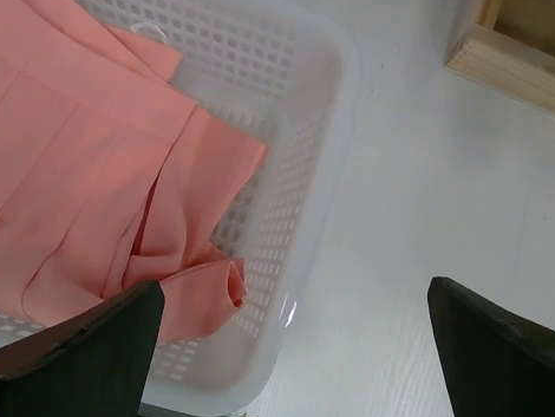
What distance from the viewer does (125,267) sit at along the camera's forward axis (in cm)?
34.1

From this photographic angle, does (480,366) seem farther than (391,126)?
No

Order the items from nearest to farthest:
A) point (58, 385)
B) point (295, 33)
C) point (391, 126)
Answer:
point (58, 385) → point (295, 33) → point (391, 126)

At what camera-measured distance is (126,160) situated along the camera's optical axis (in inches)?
13.88

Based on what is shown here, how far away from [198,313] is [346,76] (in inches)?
7.56

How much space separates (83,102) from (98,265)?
0.403 feet

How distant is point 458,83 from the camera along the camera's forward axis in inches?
15.80

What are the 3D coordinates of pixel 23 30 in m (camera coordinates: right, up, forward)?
(-0.190, 0.133, 0.357)

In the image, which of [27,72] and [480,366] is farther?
[27,72]

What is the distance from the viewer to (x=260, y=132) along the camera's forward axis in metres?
0.381

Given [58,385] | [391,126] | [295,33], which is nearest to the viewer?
[58,385]

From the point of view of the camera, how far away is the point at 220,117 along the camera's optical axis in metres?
0.382

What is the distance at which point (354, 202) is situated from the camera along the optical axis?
0.378m

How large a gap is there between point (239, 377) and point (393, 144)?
0.229 metres

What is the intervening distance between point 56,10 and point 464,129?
0.342 meters

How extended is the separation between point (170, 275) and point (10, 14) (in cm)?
22.7

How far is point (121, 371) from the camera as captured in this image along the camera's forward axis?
114mm

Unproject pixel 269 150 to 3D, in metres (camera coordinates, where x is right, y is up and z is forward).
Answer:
(-0.006, 0.047, 0.376)

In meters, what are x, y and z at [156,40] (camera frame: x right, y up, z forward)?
(-0.095, 0.132, 0.372)

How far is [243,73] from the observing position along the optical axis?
0.370m

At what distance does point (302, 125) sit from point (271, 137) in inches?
1.61

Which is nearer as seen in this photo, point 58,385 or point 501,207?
point 58,385

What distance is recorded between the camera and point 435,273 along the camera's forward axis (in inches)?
14.73
